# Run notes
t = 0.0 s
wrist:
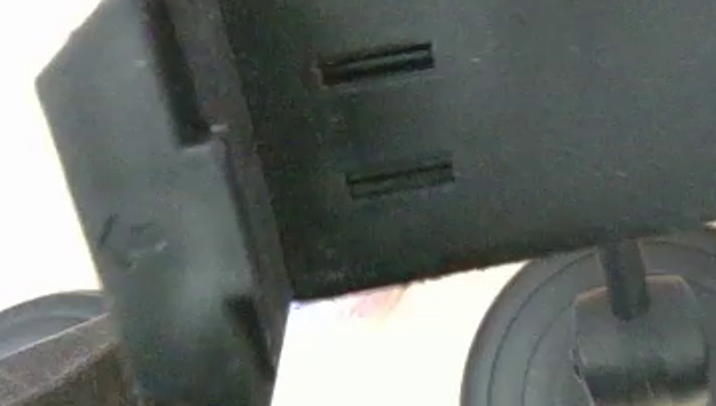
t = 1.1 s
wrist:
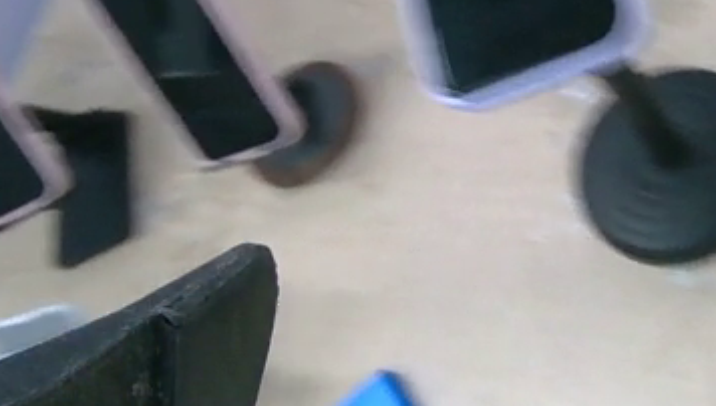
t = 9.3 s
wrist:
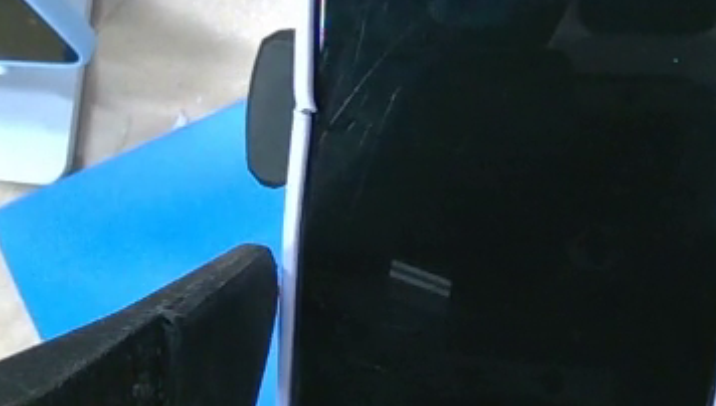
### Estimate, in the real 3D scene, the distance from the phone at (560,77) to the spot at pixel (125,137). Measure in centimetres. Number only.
31.1

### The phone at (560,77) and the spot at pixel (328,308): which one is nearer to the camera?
phone at (560,77)

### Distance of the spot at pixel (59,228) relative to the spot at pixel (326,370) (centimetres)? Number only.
27.1

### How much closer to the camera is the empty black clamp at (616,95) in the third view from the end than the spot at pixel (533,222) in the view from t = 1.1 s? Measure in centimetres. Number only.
42.4

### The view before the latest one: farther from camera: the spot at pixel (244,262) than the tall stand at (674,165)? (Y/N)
N

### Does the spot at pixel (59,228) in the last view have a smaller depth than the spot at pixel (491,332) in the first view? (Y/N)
N

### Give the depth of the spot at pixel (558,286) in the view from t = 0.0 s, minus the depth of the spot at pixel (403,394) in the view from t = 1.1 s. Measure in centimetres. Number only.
-22.1

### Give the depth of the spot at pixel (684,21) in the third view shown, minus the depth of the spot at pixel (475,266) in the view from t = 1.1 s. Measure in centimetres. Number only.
-38.0

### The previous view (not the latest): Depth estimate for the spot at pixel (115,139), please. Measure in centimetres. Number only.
70.7

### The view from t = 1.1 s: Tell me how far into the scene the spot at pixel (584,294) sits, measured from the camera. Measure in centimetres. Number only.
45.6

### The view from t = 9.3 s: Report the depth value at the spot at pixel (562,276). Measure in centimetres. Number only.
13.5

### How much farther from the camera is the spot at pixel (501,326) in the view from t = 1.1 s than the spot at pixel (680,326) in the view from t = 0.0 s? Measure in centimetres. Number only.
36.5

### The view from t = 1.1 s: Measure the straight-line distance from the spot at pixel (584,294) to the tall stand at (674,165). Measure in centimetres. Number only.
8.4

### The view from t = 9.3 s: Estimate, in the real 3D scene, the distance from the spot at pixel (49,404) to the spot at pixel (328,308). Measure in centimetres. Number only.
6.3

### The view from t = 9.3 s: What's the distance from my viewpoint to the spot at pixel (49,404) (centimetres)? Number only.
9.0

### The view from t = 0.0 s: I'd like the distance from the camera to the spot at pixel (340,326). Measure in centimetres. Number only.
28.6

